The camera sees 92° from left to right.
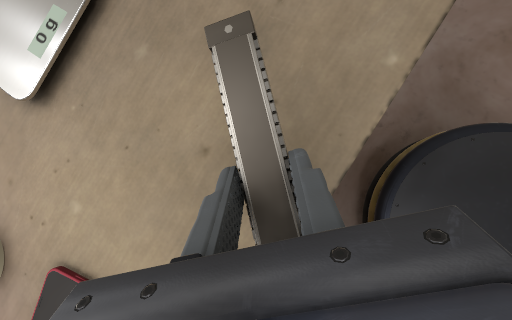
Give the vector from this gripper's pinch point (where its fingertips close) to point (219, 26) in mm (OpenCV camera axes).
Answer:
(-30, -94, 4)

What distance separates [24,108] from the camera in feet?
0.975

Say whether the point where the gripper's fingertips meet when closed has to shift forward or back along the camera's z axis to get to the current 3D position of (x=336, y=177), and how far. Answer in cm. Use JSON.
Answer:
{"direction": "forward", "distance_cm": 6.3}

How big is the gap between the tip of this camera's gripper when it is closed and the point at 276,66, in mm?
129

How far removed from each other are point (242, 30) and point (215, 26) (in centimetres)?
1.9

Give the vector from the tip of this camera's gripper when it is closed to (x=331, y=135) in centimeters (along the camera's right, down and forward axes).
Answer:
(6.2, -2.9, 6.7)

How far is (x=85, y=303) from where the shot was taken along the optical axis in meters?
0.068

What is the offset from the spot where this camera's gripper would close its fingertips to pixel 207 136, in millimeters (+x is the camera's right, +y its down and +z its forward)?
(-55, -31, 91)

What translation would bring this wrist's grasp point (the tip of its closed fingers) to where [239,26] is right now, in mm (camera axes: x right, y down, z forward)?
(-17, -92, 1)

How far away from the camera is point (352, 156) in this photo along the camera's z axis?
0.715 feet

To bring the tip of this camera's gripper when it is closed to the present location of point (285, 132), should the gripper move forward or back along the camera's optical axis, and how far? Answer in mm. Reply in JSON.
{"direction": "forward", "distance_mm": 76}

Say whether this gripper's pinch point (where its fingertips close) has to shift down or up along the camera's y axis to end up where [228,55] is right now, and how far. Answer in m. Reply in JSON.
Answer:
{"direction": "up", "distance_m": 0.073}

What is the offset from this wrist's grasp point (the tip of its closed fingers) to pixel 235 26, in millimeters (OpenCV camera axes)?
(-19, -93, 2)

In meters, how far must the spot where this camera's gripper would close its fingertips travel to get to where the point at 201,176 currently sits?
0.108

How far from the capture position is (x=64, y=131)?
0.927 feet

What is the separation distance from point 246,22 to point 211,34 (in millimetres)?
24

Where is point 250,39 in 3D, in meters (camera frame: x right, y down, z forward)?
(-0.003, -0.075, 0.154)

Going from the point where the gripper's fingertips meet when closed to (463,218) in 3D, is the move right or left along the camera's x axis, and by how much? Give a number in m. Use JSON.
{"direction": "right", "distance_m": 0.041}

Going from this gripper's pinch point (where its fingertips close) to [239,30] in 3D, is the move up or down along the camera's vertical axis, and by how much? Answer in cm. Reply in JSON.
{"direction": "up", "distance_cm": 9.0}
